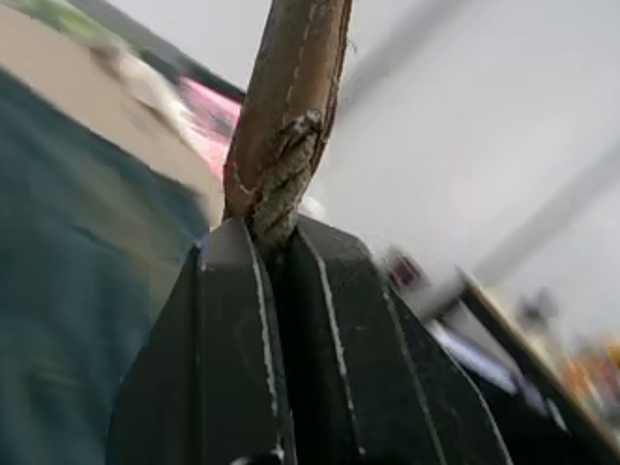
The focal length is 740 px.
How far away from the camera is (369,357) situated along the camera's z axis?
2.76 inches

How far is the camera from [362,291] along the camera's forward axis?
7.8 centimetres

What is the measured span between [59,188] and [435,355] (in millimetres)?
404

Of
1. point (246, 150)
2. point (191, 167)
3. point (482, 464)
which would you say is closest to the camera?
point (482, 464)

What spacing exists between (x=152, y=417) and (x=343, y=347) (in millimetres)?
19

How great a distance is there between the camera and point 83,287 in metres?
0.369

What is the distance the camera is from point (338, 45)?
9.6cm

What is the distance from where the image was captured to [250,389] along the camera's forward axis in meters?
0.065

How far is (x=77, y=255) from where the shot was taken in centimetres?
38.8

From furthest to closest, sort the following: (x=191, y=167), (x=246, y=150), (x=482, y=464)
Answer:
(x=191, y=167) > (x=246, y=150) > (x=482, y=464)

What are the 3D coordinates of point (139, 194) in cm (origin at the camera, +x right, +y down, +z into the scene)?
(-13.1, -2.9, 55.5)

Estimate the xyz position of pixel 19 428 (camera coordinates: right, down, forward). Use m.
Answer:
(-0.105, 0.071, 0.260)

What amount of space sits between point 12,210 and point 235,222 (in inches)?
11.90

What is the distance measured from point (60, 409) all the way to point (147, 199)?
288 mm

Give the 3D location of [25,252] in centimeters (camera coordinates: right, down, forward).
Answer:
(-13.8, 1.0, 34.6)

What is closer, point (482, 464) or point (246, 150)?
point (482, 464)

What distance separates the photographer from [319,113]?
0.087 meters

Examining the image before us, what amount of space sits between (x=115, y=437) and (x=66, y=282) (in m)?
0.310

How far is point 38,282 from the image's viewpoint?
0.337m

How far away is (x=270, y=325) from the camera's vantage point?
0.072m

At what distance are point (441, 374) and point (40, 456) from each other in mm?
225
